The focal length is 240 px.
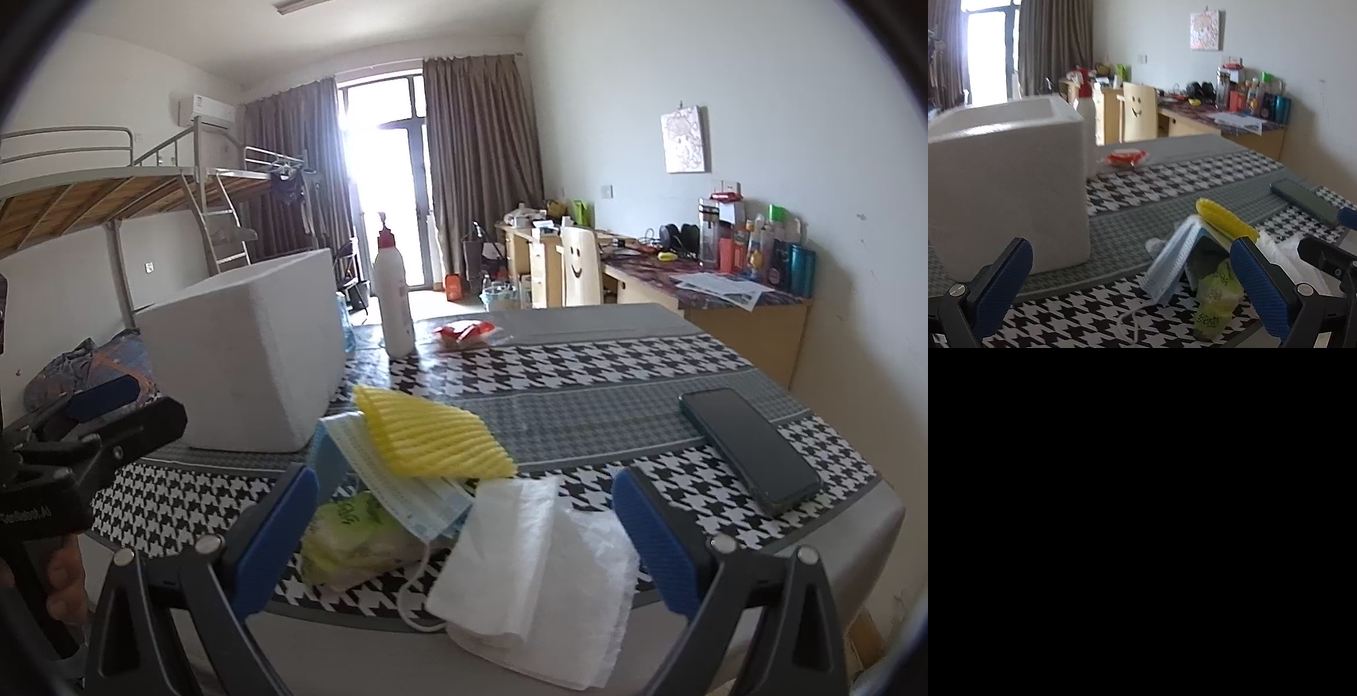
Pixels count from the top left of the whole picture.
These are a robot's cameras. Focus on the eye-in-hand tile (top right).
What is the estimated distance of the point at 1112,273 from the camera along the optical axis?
0.243m

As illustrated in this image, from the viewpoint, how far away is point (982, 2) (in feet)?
7.701

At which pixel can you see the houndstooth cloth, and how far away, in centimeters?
(1066, 338), 16.6 centimeters

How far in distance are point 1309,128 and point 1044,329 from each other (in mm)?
1336

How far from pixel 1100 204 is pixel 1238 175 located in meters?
0.306

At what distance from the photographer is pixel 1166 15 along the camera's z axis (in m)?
1.766

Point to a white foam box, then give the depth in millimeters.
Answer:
[1000, 186], 172 millimeters

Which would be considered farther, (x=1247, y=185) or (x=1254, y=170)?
(x=1254, y=170)

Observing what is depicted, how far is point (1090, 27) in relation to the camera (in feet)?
10.743

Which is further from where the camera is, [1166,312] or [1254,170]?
[1254,170]

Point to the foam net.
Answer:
(1226, 218)

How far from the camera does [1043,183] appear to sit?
19.0 centimetres

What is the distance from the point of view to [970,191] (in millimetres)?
160

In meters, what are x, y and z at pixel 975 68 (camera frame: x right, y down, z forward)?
(-2.565, -1.634, 2.751)

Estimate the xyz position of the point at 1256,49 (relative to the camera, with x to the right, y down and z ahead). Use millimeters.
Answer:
(687, -730, 1161)

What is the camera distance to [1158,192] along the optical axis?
410 millimetres

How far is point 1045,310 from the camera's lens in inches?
7.42

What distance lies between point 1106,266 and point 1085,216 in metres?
0.069

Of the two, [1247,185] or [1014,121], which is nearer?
[1014,121]

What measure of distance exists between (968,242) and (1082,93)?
306 mm
